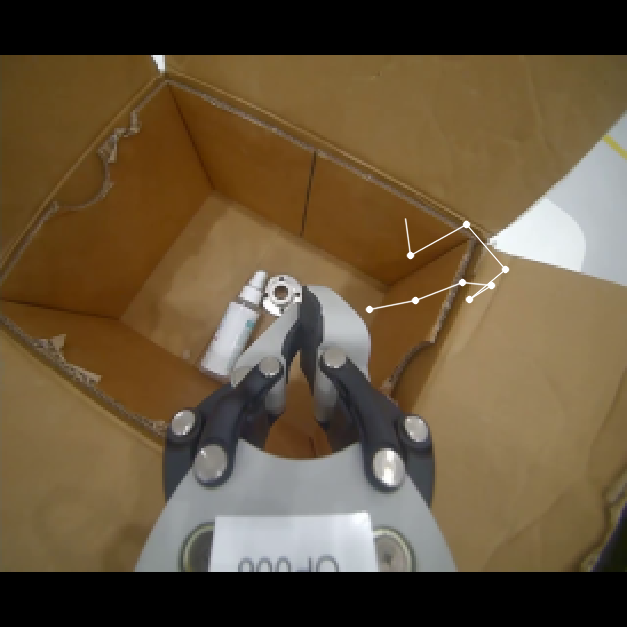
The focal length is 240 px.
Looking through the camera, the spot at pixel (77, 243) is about 196 mm away.
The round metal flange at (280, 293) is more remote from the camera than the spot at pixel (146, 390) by 136 mm.
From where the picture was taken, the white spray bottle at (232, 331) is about 270 mm away.
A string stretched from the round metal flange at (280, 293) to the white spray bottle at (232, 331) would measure 78 mm.
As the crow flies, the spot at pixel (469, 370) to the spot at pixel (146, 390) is 227 mm.
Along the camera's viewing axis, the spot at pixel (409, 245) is 222 mm out.
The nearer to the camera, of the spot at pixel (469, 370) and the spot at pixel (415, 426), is the spot at pixel (415, 426).
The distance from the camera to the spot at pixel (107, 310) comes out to 268 mm.
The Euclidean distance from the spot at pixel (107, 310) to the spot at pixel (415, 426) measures 332 mm.
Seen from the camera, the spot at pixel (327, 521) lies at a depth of 48 mm.
